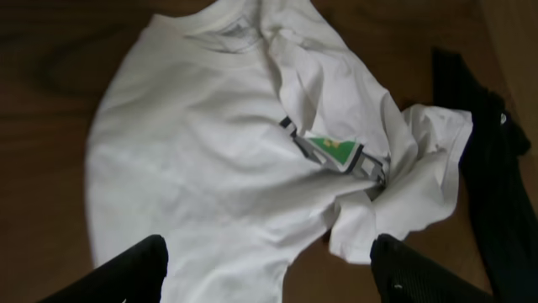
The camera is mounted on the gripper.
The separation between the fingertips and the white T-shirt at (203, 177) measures 18.2 cm.
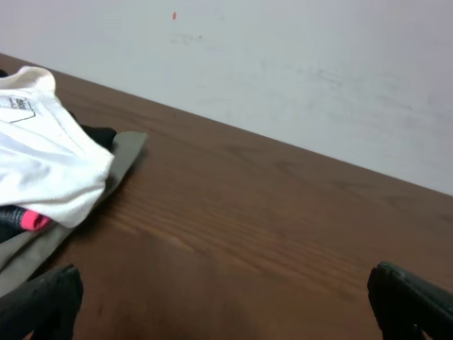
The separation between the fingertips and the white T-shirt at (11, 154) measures 22.4 cm.
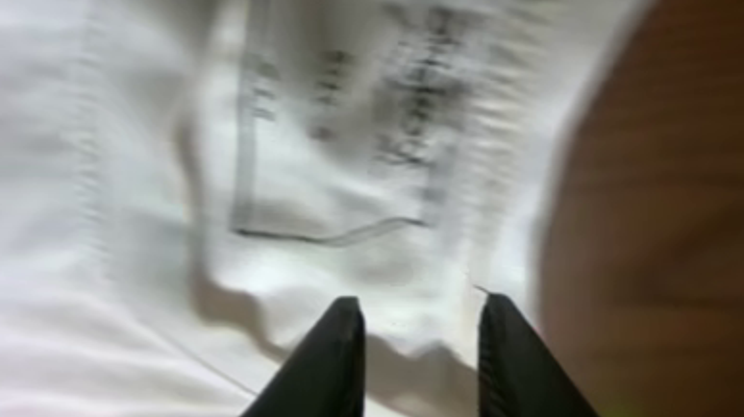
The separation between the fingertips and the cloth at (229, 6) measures 6.7 cm.
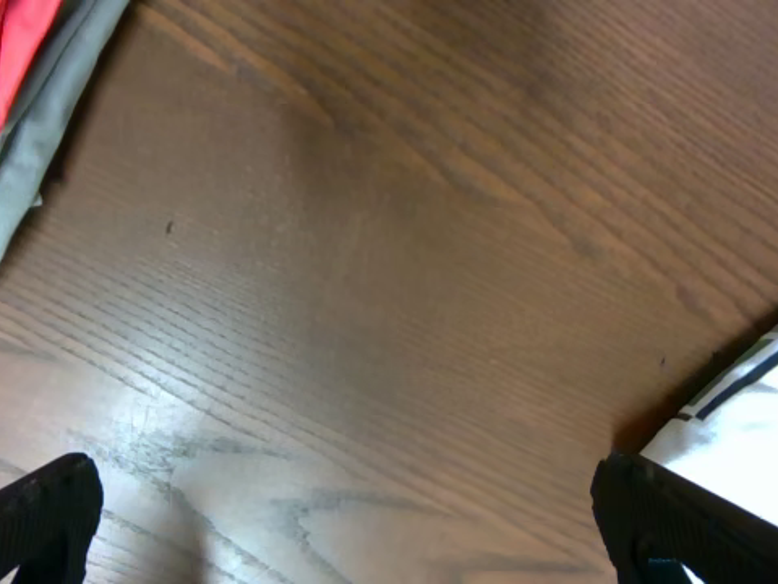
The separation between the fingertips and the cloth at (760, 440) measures 34.8 cm.
